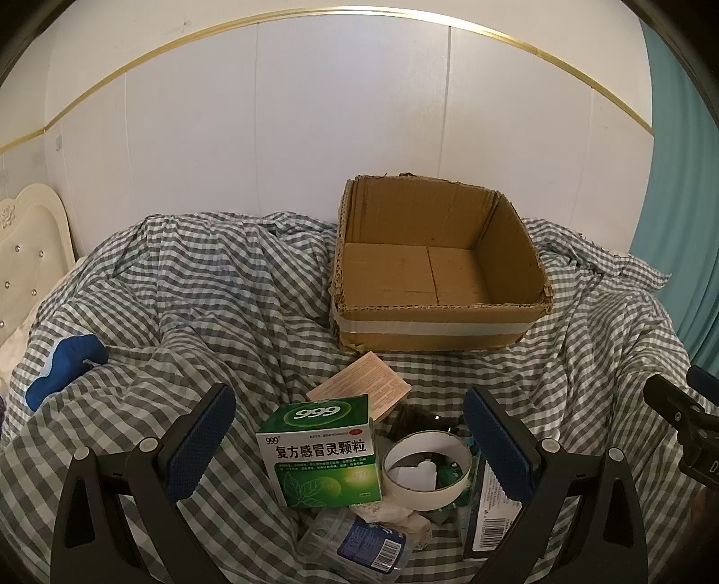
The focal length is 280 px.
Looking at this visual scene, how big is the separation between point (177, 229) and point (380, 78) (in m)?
0.466

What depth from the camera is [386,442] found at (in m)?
0.230

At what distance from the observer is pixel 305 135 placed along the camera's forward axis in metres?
0.412

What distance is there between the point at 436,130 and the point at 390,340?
1.253 feet

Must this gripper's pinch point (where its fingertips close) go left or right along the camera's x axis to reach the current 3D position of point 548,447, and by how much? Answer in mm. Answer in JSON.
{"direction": "right", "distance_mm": 61}

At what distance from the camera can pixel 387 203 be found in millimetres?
394

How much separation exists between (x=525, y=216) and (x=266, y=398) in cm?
56.6

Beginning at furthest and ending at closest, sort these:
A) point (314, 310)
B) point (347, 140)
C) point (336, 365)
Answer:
point (347, 140) → point (314, 310) → point (336, 365)

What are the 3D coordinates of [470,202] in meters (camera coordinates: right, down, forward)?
(0.175, -0.150, 0.363)

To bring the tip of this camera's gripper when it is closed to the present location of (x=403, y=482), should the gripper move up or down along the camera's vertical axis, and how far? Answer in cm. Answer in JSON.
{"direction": "down", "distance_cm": 11.3}

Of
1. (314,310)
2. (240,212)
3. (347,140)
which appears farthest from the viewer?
(240,212)

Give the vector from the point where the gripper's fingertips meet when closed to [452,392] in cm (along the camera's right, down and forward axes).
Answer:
(11.7, 6.9, 16.7)

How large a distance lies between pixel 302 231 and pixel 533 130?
1.582ft

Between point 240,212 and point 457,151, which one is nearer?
point 457,151

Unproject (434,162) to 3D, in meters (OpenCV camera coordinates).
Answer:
(0.153, -0.263, 0.450)

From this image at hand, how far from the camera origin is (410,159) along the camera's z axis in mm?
445

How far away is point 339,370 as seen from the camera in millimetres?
316

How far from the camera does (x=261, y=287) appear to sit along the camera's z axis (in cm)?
37.9

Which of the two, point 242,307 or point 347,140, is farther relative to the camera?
point 347,140

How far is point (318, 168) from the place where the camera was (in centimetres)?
45.6

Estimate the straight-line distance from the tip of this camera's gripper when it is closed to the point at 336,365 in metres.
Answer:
0.196

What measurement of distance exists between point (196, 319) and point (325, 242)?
0.235 m

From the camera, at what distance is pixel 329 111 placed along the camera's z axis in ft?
1.257

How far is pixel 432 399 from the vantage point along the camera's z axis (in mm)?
292

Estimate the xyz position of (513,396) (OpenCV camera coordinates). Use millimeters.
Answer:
(203, 117, 291)

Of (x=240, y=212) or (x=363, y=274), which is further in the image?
(x=240, y=212)

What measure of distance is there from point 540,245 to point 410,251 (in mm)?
267
